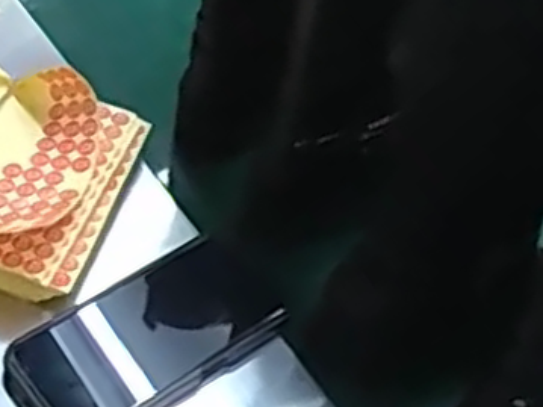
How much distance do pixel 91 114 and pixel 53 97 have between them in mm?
29

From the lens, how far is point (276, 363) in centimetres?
84.3

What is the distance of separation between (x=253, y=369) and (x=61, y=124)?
304 millimetres

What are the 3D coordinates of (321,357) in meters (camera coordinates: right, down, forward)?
(0.031, 0.097, 0.628)

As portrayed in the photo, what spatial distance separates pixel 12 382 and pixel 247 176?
244 millimetres

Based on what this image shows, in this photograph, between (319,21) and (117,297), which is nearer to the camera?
(319,21)

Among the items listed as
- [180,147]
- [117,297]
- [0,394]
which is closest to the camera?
[0,394]

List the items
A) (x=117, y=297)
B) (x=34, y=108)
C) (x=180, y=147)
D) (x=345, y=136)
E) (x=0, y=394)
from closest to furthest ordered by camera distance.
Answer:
(x=0, y=394) < (x=345, y=136) < (x=34, y=108) < (x=180, y=147) < (x=117, y=297)

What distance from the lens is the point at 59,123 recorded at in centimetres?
64.5

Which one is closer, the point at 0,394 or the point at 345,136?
the point at 0,394

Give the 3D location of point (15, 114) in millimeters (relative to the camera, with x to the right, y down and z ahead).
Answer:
(-172, -60, 651)

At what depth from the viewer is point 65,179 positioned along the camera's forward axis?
2.031ft

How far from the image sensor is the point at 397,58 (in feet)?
1.547

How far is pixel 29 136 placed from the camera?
642 mm

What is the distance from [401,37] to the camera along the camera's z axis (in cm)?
46.2

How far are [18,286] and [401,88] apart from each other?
254mm

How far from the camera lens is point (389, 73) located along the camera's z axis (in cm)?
47.9

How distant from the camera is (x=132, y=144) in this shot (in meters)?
0.659

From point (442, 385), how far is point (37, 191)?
0.894 ft

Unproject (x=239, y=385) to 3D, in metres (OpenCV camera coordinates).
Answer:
(-0.027, 0.154, 0.842)

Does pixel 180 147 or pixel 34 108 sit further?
pixel 180 147

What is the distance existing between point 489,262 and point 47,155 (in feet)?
0.927

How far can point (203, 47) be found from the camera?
66.2 cm
